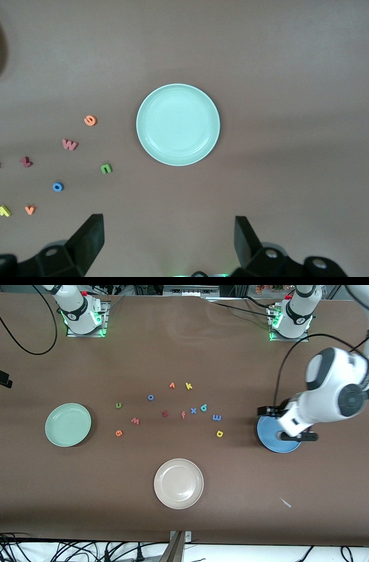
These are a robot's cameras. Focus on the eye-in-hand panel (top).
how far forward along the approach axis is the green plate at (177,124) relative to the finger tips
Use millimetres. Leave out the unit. 392
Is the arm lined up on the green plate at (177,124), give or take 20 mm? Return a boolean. false
